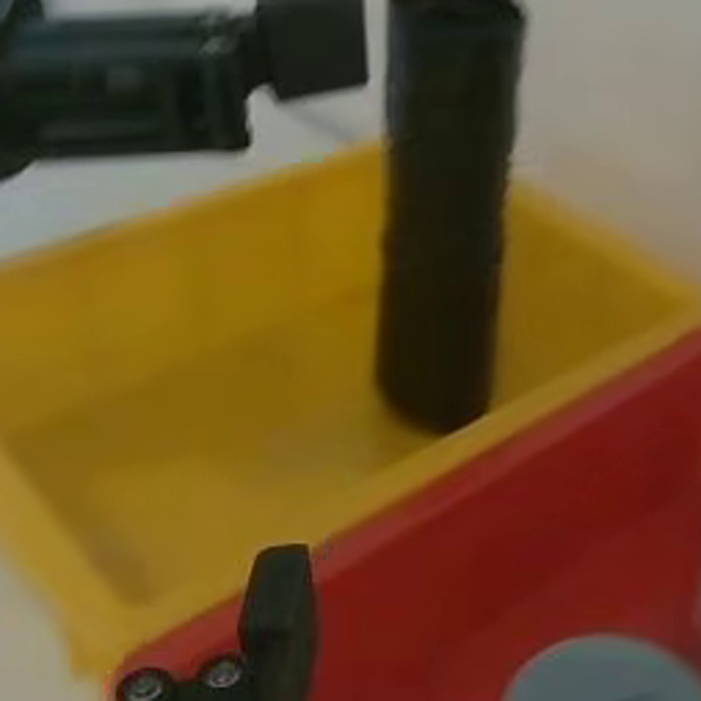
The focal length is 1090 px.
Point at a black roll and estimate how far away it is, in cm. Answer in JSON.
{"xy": [448, 205], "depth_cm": 34.8}
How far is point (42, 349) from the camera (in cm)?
38.8
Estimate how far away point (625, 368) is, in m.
0.355
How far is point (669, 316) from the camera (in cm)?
39.0
